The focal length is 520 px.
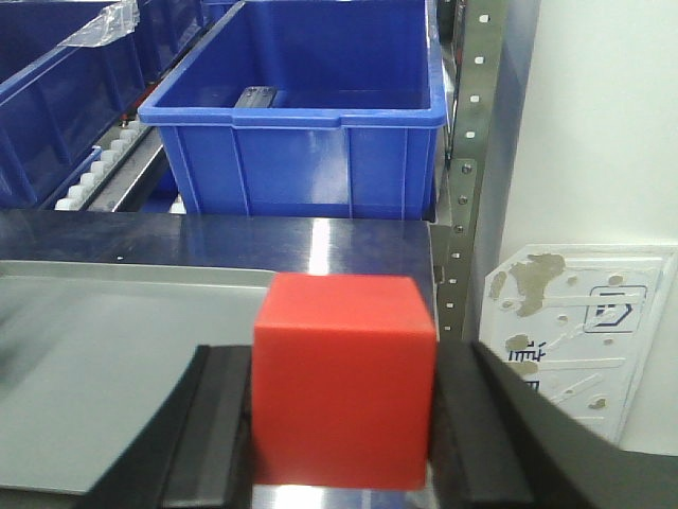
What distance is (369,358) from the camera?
0.301ft

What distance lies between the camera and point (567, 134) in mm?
812

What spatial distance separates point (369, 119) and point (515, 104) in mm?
352

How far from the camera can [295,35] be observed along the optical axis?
3.189 feet

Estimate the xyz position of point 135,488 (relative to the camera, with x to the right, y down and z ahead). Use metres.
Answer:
(-0.028, 0.035, 0.072)

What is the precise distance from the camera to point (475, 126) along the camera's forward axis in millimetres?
730

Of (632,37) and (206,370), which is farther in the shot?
(632,37)

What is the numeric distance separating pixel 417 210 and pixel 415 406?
1.910ft

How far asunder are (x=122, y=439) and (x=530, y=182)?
0.71 metres

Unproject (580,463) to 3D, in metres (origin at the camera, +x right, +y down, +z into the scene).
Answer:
(0.034, 0.032, 0.075)

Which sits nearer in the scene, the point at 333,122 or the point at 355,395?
the point at 355,395

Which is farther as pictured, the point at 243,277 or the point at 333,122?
the point at 333,122

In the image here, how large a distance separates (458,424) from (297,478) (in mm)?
33

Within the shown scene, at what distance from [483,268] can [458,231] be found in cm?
21.5

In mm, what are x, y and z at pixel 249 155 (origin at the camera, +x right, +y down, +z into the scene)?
(-109, -99, 635)

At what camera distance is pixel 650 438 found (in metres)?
1.15

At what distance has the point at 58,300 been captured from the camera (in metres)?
0.52

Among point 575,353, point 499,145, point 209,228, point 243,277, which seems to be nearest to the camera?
point 243,277

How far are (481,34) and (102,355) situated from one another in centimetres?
57.4

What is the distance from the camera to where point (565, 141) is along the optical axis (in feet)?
2.69

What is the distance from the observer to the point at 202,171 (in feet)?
2.15

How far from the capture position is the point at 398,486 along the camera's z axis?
0.347ft

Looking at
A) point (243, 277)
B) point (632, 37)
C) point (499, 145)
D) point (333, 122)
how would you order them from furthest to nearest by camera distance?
point (499, 145)
point (632, 37)
point (333, 122)
point (243, 277)
